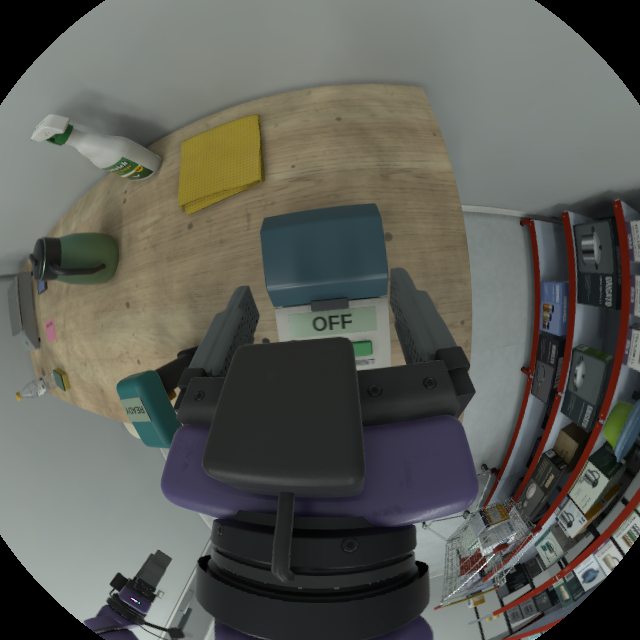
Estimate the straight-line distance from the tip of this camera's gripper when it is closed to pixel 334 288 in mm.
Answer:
79

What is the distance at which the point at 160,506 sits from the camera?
120.1 centimetres

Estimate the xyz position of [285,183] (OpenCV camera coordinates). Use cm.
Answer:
(-5.2, -20.4, 30.3)

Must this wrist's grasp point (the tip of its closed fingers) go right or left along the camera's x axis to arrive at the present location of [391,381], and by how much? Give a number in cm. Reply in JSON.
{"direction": "right", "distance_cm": 2.2}

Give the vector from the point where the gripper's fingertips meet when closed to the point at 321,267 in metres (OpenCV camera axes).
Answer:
(0.001, -0.033, 0.068)

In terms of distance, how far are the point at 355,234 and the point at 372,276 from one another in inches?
1.77

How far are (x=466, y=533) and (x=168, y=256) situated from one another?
2.21 meters

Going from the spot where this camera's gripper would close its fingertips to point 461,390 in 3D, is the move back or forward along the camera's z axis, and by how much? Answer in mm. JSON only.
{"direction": "back", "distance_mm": 87}

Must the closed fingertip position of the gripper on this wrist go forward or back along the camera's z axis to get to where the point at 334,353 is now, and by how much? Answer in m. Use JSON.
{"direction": "back", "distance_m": 0.105}

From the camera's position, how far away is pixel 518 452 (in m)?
1.15

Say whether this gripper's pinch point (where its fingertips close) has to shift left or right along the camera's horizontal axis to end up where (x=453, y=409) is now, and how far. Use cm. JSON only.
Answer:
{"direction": "right", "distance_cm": 3.9}

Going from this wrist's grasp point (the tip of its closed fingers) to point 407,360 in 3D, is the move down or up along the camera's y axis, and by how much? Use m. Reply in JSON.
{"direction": "down", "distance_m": 0.040}

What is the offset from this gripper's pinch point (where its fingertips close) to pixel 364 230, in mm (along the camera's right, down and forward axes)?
(44, -70, 58)

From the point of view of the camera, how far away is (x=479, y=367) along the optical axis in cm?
121.0

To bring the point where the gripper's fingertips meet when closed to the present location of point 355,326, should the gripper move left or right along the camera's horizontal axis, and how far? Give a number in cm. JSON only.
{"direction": "right", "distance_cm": 4.0}

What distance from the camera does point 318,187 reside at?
301 mm

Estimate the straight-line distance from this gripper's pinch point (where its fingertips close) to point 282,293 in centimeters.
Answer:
9.1

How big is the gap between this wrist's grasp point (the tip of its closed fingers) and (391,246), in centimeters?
20.0

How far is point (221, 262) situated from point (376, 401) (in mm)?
337

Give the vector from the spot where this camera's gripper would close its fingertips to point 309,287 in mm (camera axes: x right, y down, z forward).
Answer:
(-11, -14, 75)
